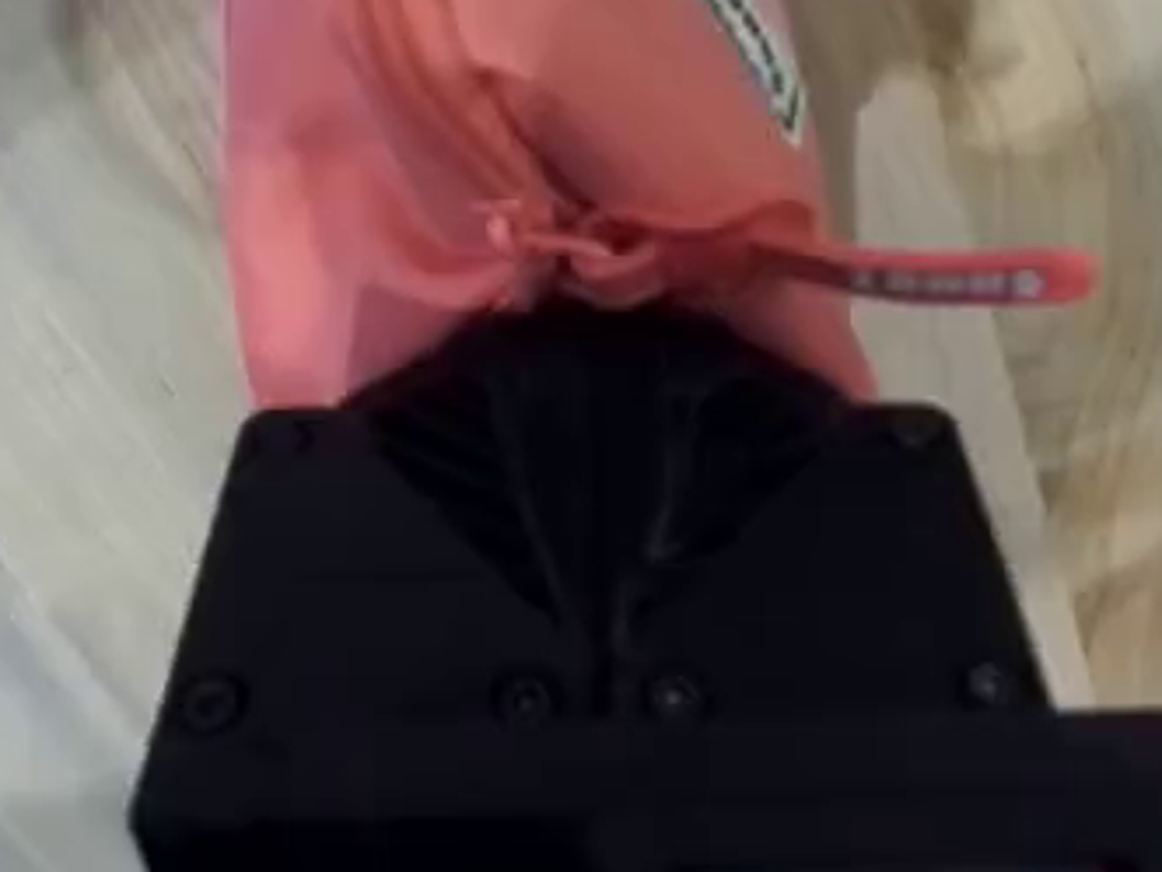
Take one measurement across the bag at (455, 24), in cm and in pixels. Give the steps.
Physical size ~ 8.5 cm
Edges: (221, 35), (777, 11)
Size in the image = sqrt((777 - 221)**2 + (35 - 11)**2) = 557 px
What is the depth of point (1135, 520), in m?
0.27
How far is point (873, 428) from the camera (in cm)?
15.4
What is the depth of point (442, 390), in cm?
16.4
